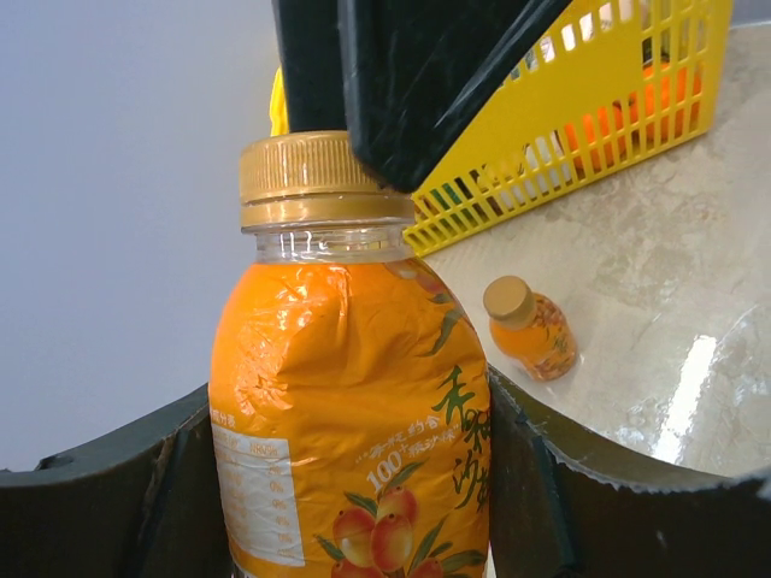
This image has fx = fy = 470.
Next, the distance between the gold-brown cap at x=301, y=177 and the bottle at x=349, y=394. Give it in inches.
1.8in
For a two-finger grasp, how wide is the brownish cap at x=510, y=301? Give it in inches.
1.7in
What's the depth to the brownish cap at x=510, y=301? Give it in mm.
385mm
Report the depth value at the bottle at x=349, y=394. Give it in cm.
9.1cm
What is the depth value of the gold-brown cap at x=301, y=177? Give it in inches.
3.8in
